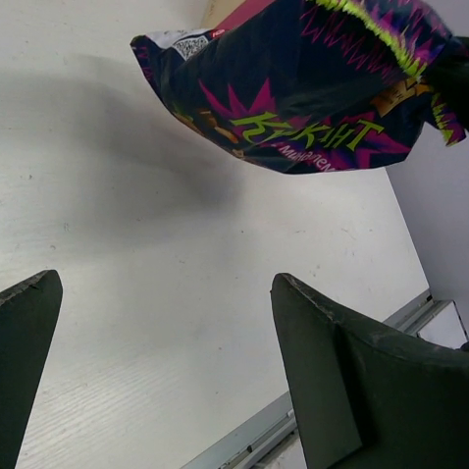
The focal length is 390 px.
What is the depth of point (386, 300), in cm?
57.3
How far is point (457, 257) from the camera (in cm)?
70.1
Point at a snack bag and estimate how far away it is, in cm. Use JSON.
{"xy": [315, 86], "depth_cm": 19.5}
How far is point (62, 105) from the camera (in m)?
0.319
